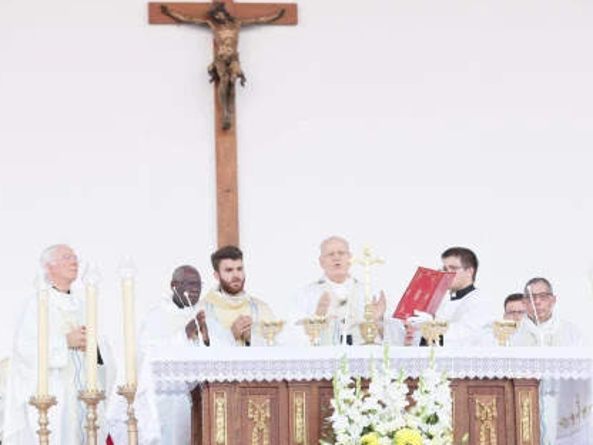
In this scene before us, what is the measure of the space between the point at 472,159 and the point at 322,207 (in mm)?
1160

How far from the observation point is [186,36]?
23669 millimetres

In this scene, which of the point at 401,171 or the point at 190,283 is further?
the point at 401,171

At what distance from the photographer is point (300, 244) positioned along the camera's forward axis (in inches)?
917

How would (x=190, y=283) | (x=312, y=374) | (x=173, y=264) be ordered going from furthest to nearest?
(x=173, y=264) → (x=190, y=283) → (x=312, y=374)

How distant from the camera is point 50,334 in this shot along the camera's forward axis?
17.9m

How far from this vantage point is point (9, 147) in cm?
2316

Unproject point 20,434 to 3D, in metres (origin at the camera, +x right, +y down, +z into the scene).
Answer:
(-1.52, 1.17, 17.91)

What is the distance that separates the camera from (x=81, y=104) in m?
23.4

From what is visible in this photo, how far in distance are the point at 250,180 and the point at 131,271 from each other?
8.76m

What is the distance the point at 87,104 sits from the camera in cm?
2339

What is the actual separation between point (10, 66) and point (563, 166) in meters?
4.07

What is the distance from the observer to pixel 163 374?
49.5 feet

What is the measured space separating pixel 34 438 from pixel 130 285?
3.55 m

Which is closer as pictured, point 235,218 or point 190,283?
point 190,283

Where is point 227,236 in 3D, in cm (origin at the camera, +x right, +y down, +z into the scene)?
(-49, 10, 2304)

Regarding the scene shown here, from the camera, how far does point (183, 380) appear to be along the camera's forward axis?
49.6 ft

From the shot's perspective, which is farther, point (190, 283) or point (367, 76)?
point (367, 76)

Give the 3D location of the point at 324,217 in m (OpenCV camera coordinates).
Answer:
(0.20, -0.04, 23.38)

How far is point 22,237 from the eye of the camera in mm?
22964

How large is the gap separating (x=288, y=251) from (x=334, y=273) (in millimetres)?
5229

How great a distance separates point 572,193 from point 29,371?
6813mm

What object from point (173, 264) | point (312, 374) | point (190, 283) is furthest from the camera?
point (173, 264)
